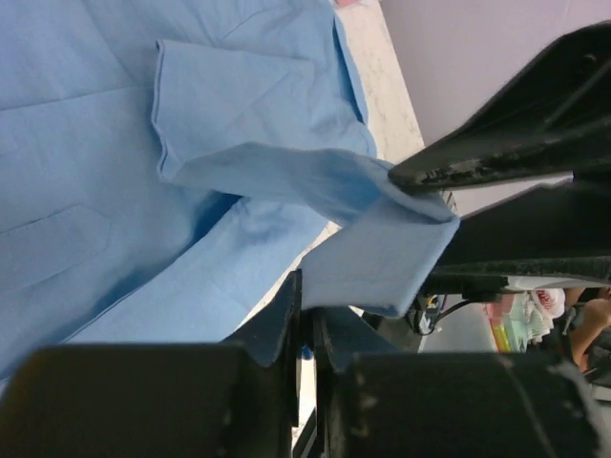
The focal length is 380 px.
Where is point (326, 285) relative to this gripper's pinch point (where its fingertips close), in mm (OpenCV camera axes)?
(6, -3, -43)

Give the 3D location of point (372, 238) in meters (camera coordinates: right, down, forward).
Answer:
(0.019, 0.002, 0.116)

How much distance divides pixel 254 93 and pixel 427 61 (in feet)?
1.762

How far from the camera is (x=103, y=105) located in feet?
0.727

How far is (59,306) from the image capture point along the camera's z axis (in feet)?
0.635

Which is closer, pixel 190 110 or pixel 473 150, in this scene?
pixel 473 150

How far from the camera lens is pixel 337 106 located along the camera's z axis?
0.451 meters

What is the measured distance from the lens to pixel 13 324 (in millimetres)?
177

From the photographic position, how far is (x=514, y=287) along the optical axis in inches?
20.26

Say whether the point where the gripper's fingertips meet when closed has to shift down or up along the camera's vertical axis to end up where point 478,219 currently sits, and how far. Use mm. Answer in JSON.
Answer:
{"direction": "up", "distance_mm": 22}

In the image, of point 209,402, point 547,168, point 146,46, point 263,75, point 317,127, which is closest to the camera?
point 209,402

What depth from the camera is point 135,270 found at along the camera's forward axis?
0.228 meters

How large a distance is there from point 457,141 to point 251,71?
25.8cm

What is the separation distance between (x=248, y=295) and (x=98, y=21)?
209 mm

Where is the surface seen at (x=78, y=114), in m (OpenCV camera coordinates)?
(-0.132, -0.066, 0.211)

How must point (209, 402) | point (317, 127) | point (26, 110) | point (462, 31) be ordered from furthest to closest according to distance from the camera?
point (462, 31) > point (317, 127) > point (26, 110) > point (209, 402)

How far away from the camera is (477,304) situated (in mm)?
909

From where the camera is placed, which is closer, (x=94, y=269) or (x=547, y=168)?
(x=547, y=168)

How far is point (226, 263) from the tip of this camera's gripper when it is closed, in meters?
0.138

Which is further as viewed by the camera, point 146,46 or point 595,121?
point 146,46

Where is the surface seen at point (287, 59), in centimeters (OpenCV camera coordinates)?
(-2.3, -17.1, 37.3)

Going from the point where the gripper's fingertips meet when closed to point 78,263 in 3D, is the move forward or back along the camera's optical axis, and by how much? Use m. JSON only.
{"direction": "forward", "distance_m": 0.054}

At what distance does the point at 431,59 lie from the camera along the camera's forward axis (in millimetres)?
720

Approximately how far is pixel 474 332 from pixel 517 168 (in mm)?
883

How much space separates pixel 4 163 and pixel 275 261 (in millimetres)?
193

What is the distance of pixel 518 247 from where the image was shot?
10.0 cm

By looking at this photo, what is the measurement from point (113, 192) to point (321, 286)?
0.173m
